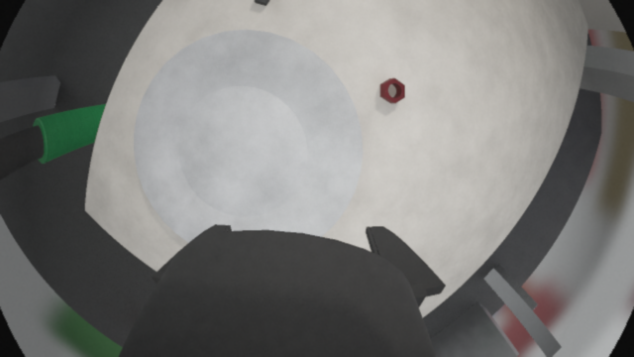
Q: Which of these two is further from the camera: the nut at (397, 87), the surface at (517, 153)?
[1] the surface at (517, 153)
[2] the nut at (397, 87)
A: 1
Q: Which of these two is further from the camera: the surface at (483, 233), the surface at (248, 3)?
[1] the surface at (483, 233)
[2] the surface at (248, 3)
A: 1
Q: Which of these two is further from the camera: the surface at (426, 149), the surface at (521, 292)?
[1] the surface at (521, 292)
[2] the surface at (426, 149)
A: 1
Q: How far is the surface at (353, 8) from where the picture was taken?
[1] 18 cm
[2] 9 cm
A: 1
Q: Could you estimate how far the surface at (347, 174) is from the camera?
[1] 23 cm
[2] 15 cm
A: 1
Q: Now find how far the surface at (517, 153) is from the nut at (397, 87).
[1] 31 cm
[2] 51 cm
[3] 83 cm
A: 1
